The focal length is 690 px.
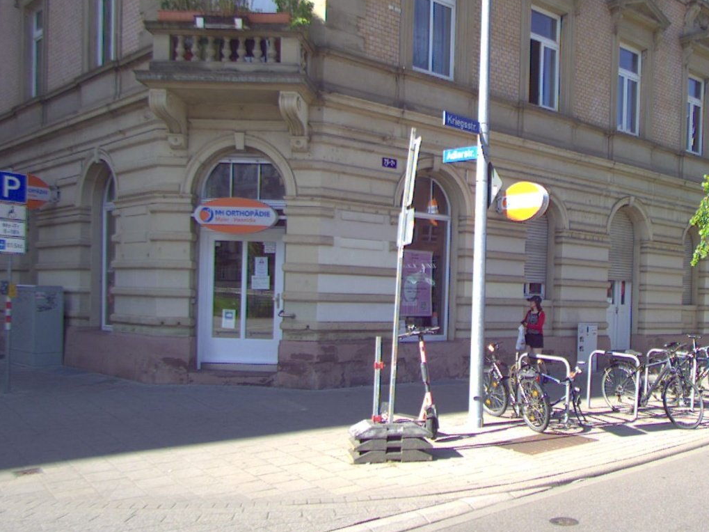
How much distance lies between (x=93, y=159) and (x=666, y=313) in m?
13.1

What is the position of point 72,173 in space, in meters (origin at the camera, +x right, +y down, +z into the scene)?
(-5.35, -1.70, 14.29)

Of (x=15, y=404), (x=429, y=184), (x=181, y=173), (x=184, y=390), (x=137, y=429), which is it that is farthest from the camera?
(x=429, y=184)

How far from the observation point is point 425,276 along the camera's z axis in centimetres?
1314

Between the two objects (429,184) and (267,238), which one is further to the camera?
(429,184)

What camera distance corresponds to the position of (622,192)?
15316mm

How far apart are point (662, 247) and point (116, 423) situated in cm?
1308

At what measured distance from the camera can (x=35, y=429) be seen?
8.04m

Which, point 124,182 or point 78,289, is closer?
point 124,182

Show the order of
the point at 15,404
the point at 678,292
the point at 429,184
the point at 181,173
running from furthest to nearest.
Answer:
the point at 678,292 > the point at 429,184 > the point at 181,173 > the point at 15,404

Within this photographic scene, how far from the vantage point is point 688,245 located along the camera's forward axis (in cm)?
1691

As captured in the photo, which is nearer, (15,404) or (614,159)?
(15,404)

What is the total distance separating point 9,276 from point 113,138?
5.86 m

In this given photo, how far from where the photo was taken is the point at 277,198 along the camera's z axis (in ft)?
38.2

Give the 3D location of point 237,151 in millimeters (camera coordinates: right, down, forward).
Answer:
(-1848, -1773, 11686)

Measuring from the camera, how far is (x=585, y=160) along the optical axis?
14.6 metres

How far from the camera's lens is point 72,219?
46.7 feet

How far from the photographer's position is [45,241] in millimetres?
15155

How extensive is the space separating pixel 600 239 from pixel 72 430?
443 inches

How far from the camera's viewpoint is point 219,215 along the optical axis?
11.3 m

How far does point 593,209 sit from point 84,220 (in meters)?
10.4

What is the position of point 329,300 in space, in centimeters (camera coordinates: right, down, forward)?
(-38, 55, 1132)

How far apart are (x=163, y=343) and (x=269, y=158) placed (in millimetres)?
3311
